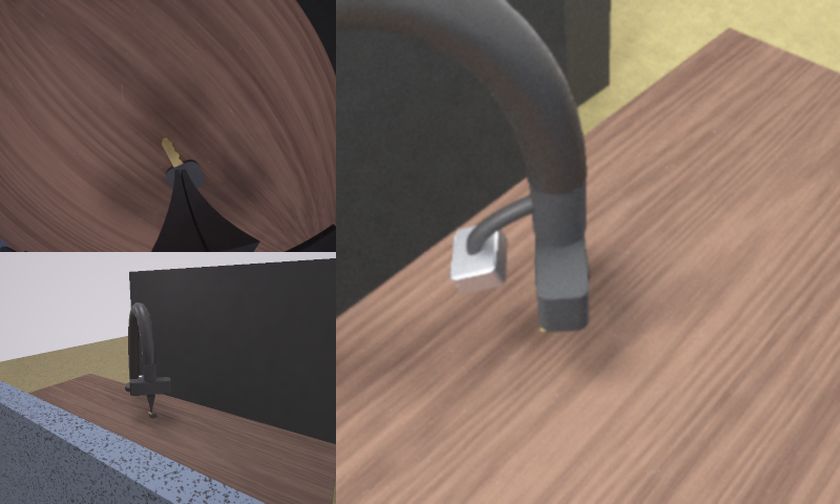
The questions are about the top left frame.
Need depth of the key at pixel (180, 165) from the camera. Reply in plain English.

Along the camera's viewing axis, the key at pixel (180, 165) is 11.1 centimeters out.

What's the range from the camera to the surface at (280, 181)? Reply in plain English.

The depth of the surface at (280, 181) is 12.7 centimeters.

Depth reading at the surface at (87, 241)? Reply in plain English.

In camera coordinates, the surface at (87, 241) has a depth of 14.1 centimeters.

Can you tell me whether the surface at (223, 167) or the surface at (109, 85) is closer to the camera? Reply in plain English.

Of the two, the surface at (223, 167) and the surface at (109, 85), the one nearest the camera is the surface at (109, 85).

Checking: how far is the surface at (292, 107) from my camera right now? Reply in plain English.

From the lens, the surface at (292, 107) is about 10.6 centimeters away.

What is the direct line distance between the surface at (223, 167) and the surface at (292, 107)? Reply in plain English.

Straight-line distance, the surface at (223, 167) to the surface at (292, 107): 7.6 centimeters.

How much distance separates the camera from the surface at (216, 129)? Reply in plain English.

The depth of the surface at (216, 129) is 10.8 centimeters.

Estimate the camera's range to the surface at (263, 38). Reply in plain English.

The distance from the camera to the surface at (263, 38) comes out to 9.1 centimeters.

